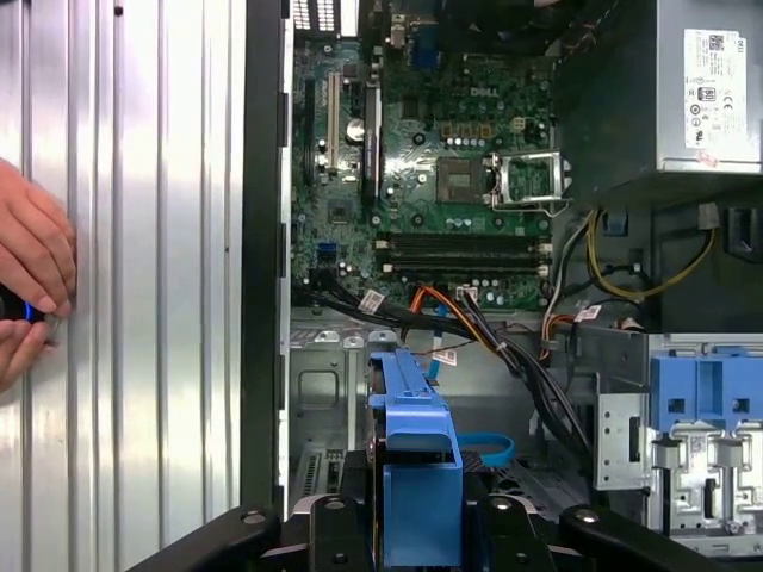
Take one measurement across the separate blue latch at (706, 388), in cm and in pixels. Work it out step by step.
True size ~ 4.2 cm
Edge pixels: (705, 356), (708, 422)
Apparent size = sqrt((708 - 705)**2 + (422 - 356)**2) = 66 px
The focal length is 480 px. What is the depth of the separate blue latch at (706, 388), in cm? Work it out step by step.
Distance = focal length * true size / apparent size = 480 * 4.2 / 66 = 30.5 cm
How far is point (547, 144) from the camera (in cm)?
44.1
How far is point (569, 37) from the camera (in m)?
0.39
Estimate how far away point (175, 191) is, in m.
0.44
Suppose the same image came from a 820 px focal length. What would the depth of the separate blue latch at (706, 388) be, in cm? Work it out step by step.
Distance = focal length * true size / apparent size = 820 * 4.2 / 66 = 52.2 cm
